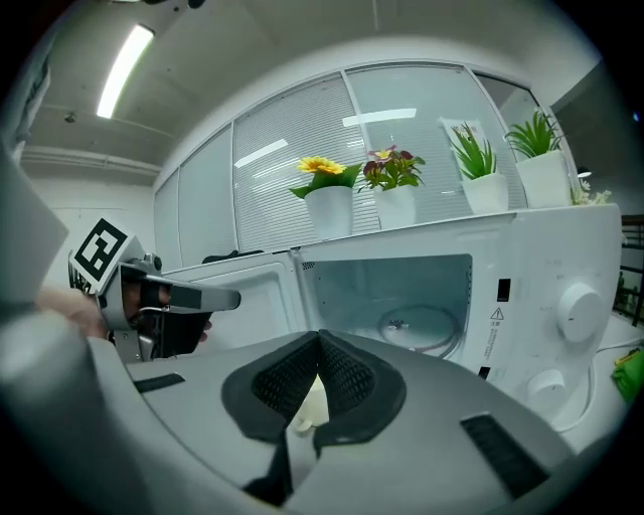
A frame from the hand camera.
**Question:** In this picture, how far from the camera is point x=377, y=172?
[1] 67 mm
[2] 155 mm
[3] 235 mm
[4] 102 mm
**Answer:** 3

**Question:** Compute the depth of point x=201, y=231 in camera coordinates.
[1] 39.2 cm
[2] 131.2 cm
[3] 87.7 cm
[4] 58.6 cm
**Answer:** 2

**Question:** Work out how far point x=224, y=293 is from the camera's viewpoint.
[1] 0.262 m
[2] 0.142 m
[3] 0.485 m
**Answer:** 2

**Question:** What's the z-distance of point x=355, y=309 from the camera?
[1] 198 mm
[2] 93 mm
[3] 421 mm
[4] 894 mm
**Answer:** 3

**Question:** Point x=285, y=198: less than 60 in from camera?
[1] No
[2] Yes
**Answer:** 2

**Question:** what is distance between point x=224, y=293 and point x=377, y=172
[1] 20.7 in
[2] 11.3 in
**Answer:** 2

